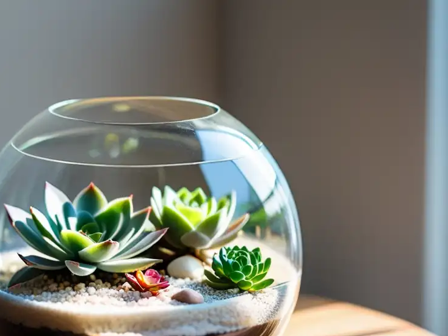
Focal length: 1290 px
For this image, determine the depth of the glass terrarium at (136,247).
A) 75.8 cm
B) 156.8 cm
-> A)
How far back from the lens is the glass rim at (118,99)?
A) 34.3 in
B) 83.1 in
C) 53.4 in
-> A)
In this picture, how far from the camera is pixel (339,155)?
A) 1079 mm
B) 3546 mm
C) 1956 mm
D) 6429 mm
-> A)
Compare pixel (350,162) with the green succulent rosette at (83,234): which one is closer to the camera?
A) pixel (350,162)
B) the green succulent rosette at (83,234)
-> B)
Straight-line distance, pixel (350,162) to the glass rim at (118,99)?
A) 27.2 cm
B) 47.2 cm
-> A)
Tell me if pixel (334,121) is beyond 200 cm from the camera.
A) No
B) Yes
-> A)
